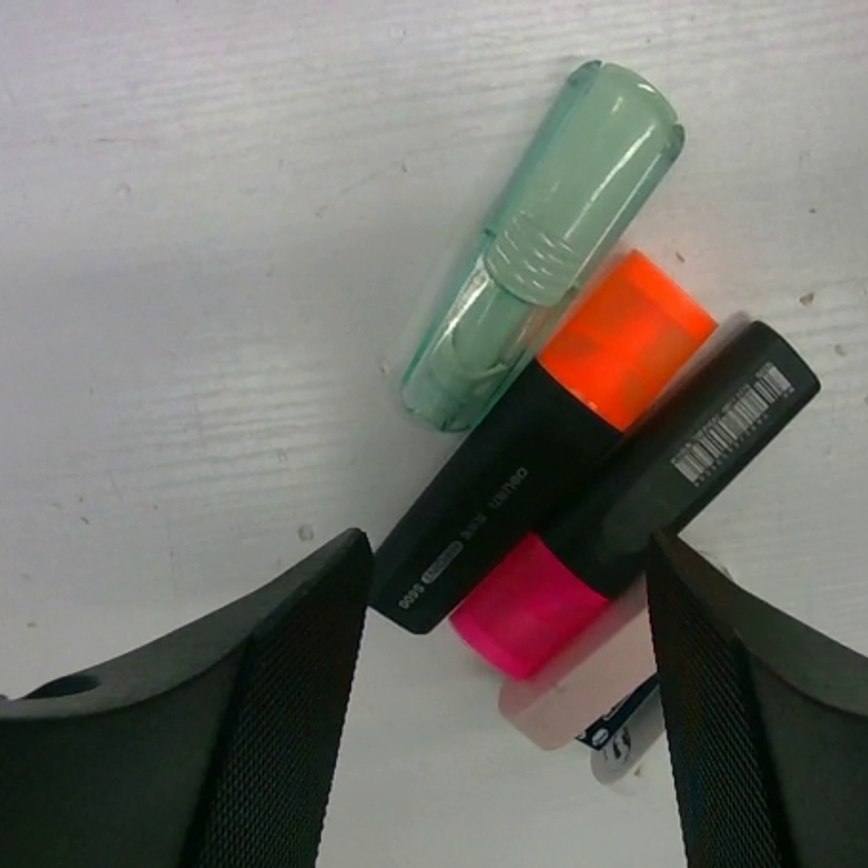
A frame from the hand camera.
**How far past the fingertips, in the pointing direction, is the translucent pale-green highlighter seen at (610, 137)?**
2.7in

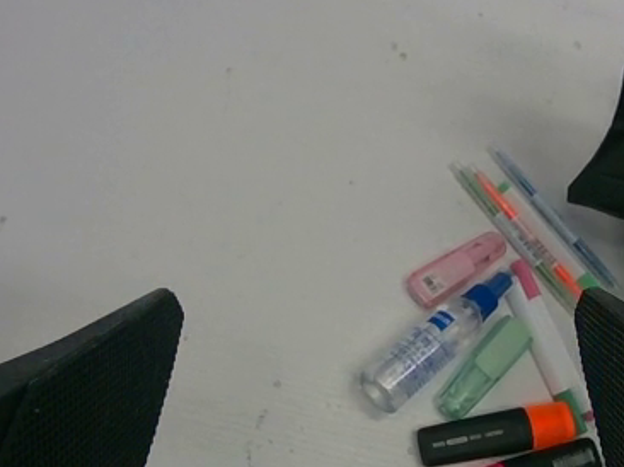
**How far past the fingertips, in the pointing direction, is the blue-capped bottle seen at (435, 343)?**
5.7in

